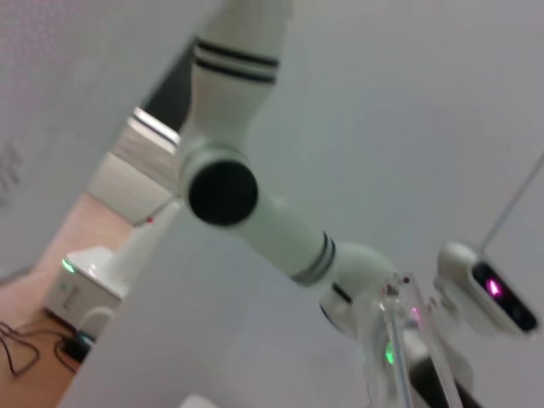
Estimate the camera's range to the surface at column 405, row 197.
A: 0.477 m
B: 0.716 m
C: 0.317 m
B: 0.716 m
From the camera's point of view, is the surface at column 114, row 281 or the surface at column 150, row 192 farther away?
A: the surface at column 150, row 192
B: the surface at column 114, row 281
A: the surface at column 150, row 192
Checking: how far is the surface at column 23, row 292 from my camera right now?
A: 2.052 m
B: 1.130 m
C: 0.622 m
A: 2.052 m
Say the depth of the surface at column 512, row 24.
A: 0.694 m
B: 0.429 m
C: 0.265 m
A: 0.694 m
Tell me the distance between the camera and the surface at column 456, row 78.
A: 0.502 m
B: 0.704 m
B: 0.704 m
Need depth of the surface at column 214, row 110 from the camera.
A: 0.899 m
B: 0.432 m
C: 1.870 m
B: 0.432 m
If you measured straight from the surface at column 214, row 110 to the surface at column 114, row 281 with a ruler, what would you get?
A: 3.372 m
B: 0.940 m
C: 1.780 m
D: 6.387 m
C: 1.780 m
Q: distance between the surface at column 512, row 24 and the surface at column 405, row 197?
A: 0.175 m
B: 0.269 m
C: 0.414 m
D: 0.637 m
B: 0.269 m
